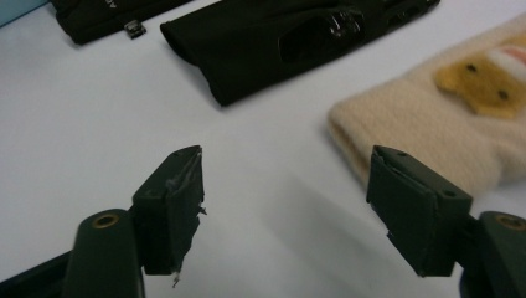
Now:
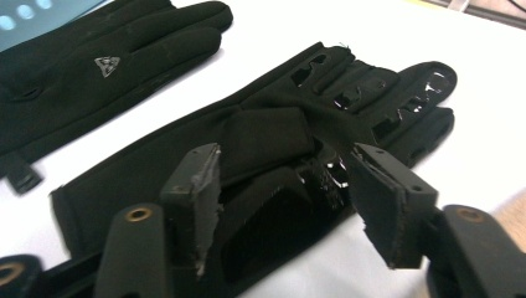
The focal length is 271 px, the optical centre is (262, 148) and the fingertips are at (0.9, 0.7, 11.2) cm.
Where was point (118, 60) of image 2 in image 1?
out of view
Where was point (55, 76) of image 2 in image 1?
out of view
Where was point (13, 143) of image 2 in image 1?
[129, 7]
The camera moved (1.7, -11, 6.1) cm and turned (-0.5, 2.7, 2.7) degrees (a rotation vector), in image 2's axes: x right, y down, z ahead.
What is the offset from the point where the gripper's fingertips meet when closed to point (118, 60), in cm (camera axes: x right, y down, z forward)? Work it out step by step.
Match in image 1: out of view, so can't triangulate
Depth ~ 17.5 cm
Right of the camera ~ -9.4 cm
Down from the camera ~ -5.8 cm
Offset = (right, down, depth) - fingertips = (-9.4, -5.8, 17.5) - (0.9, 0.7, 11.2) = (-10.3, -6.5, 6.3) cm
Would the fingertips close on that exact spot? no
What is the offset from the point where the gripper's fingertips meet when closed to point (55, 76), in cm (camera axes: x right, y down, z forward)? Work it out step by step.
Match in image 1: out of view, so can't triangulate
Depth ~ 16.8 cm
Right of the camera ~ -13.0 cm
Down from the camera ~ -4.5 cm
Offset = (right, down, depth) - fingertips = (-13.0, -4.5, 16.8) - (0.9, 0.7, 11.2) = (-13.9, -5.2, 5.6) cm
Would the fingertips close on that exact spot? no
